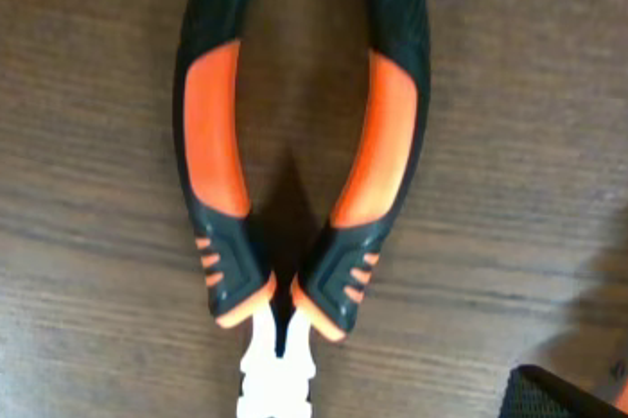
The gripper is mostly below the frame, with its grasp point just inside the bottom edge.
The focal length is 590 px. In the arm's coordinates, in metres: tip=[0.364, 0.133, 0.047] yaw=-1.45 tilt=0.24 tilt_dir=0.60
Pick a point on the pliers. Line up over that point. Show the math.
Pliers: pixel (244, 289)
Spot straight below the gripper: (252, 299)
Error right in the picture ≈ -0.002 m
Error up in the picture ≈ 0.002 m
Picture right, in the arm's axes = (cos(yaw), sin(yaw)) = (cos(-1.45), sin(-1.45)) = (0.121, -0.993)
Picture up, in the arm's axes = (-sin(yaw), cos(yaw)) = (0.993, 0.121)
Move = error right · picture right + error up · picture up = -0.002 · (0.121, -0.993) + 0.002 · (0.993, 0.121) = (0.002, 0.002) m
New position = tip + move = (0.364, 0.133) + (0.002, 0.002) = (0.366, 0.135) m
Length of the move = √(0.002² + 0.002²) = 0.003 m
Lined up before moving (within 0.02 m)? 0.003 < 0.02, so yes
